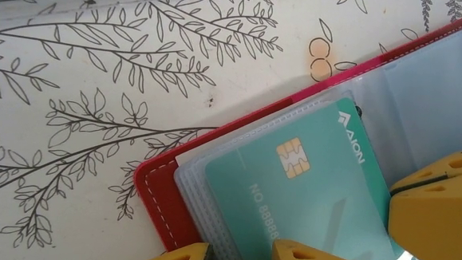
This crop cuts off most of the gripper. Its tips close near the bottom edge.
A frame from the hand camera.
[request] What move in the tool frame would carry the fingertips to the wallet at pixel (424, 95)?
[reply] 7.2 cm to the right, 3.5 cm up, 5.0 cm forward.
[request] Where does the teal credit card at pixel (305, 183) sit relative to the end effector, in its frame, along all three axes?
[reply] 2.0 cm to the right, 1.7 cm up, 1.4 cm forward.
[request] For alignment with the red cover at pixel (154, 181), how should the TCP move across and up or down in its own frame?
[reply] 2.6 cm to the left, 2.1 cm up.
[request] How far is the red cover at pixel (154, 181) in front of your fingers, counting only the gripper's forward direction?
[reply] About 0.9 cm.
